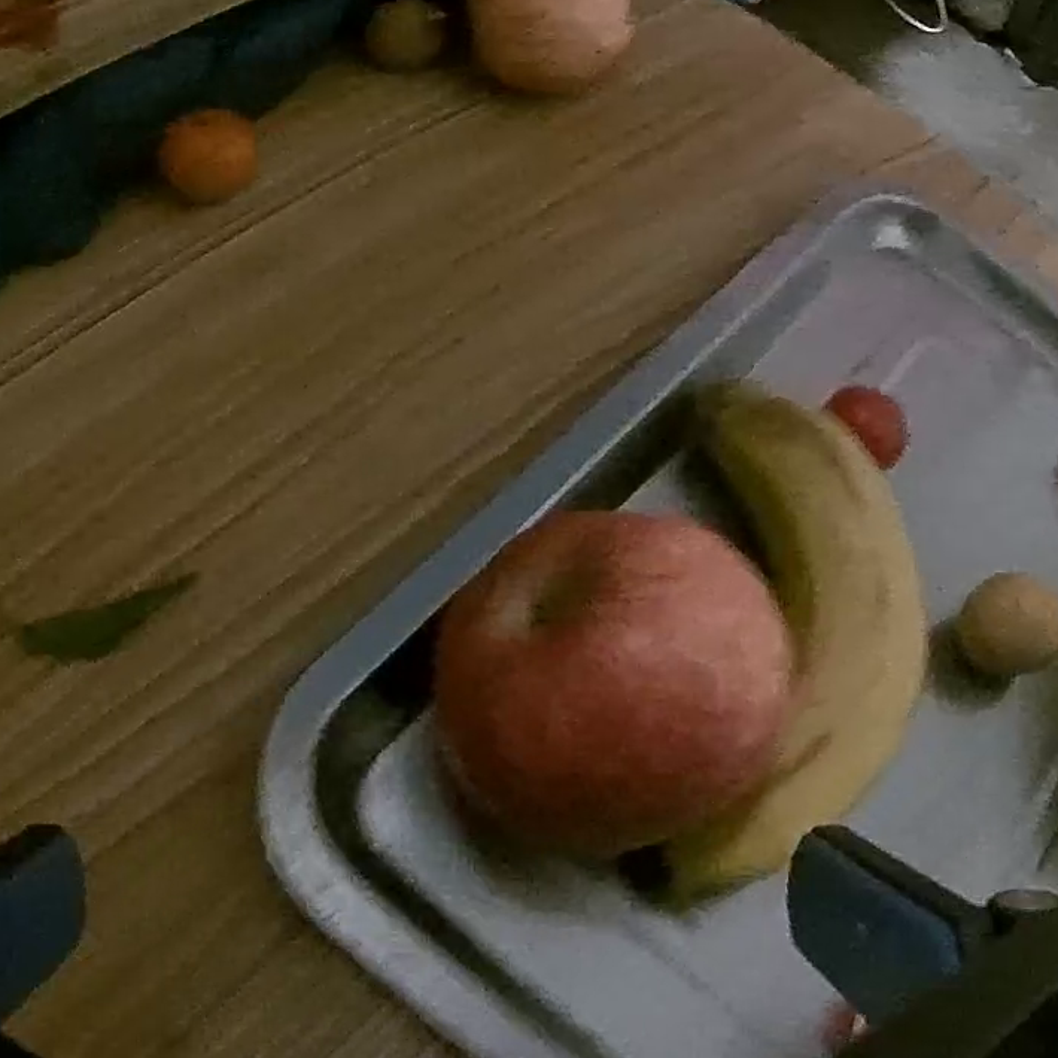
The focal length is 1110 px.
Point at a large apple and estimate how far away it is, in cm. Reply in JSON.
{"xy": [614, 669], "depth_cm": 18.9}
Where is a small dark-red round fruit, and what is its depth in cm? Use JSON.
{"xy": [870, 415], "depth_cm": 27.4}
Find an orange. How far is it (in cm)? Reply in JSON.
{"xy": [207, 158], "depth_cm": 29.2}
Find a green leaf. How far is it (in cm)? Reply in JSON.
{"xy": [75, 637], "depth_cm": 23.8}
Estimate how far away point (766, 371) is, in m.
0.300
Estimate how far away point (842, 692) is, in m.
0.223
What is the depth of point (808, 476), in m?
0.253
